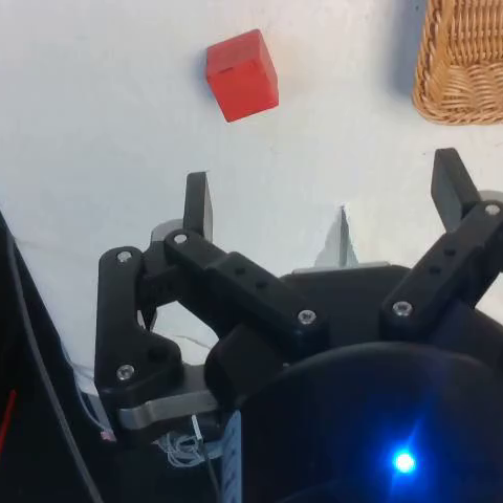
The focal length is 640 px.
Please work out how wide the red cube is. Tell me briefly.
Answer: Probably around 58 millimeters.
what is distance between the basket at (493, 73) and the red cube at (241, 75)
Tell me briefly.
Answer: Around 219 millimeters, point to point.
